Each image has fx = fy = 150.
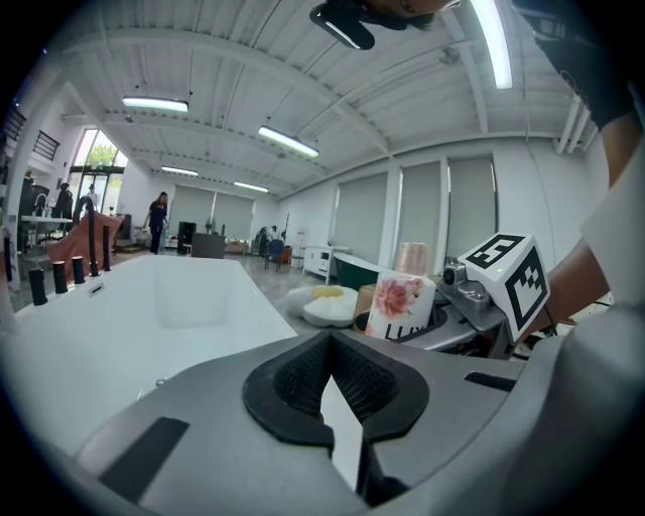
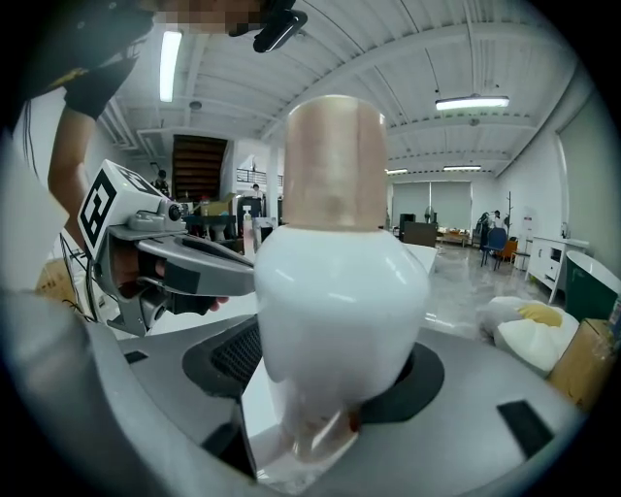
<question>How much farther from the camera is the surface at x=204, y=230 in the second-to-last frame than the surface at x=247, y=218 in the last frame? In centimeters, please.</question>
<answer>378 centimeters</answer>
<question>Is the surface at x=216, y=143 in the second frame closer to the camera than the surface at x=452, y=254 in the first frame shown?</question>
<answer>no</answer>
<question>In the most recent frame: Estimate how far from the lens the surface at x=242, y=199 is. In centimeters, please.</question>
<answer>314 centimeters</answer>
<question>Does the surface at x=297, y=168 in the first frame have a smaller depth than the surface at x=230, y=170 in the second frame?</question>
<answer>no</answer>
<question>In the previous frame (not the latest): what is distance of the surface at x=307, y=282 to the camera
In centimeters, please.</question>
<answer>308 centimeters</answer>
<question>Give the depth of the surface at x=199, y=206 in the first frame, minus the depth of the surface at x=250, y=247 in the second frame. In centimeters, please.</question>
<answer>356 centimeters</answer>
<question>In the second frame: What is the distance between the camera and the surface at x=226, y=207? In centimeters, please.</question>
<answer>273 centimeters</answer>
